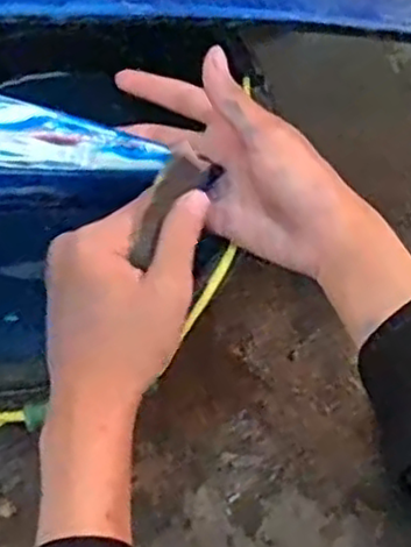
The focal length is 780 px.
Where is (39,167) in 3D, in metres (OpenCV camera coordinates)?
(-0.096, -0.062, 0.456)

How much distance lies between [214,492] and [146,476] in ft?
0.201

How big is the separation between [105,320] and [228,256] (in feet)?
0.348

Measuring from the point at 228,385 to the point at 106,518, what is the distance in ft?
1.135

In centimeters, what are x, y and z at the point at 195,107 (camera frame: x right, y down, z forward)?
(-0.6, -10.4, 48.4)

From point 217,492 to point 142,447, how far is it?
0.076m

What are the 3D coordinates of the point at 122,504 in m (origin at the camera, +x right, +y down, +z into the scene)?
(-0.039, 0.111, 0.386)

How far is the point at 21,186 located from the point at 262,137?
145mm

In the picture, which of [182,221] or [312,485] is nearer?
[182,221]

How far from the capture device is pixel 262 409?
27.93 inches

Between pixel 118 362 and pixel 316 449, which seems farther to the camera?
pixel 316 449

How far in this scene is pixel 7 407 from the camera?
45.4 cm

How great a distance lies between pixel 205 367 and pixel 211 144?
29.0cm

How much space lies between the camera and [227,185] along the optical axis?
470mm

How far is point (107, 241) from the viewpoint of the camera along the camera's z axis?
0.416 meters

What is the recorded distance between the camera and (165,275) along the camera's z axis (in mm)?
426

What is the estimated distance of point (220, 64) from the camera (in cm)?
42.6

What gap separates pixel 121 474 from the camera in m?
0.388

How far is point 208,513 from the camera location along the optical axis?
2.246 feet

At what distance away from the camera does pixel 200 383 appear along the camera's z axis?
2.339 ft
